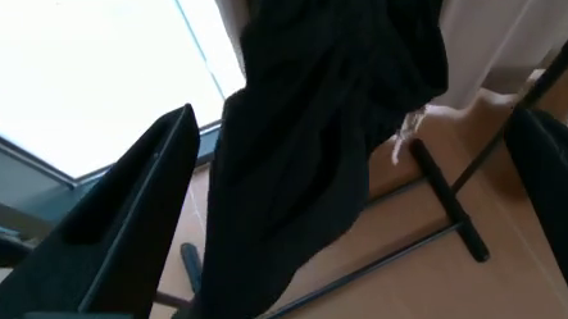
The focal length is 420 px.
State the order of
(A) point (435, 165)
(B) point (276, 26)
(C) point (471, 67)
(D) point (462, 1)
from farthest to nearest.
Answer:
(A) point (435, 165) > (C) point (471, 67) > (D) point (462, 1) > (B) point (276, 26)

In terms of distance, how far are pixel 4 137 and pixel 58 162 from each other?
0.635 feet

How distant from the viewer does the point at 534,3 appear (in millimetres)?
791

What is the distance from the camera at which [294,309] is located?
118.1 centimetres

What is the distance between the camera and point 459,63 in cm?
97.0

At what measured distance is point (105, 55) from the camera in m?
0.908

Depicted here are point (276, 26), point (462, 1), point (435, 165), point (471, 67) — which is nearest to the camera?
point (276, 26)

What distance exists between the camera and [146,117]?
45.48 inches

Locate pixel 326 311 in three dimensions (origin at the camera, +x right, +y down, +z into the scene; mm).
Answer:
(121, 423, 1174)

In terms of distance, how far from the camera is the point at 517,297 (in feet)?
3.697

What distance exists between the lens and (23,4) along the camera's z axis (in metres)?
0.748

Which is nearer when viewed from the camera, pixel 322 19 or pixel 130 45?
pixel 322 19

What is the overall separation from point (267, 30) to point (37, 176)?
111.4cm

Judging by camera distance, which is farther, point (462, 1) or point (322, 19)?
point (462, 1)

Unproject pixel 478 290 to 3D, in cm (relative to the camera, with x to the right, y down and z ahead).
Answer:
(55.4, 37.2, 114.8)

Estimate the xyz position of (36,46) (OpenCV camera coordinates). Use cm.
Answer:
(-47.9, -22.1, 84.3)

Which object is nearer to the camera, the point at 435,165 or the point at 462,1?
the point at 462,1

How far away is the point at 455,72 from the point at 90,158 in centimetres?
105.9

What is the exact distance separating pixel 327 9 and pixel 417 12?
150 mm

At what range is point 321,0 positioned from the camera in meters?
0.305

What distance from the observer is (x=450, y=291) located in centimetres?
115.6

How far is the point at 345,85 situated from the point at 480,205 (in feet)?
3.480

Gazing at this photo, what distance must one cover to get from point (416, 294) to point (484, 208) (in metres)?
0.342
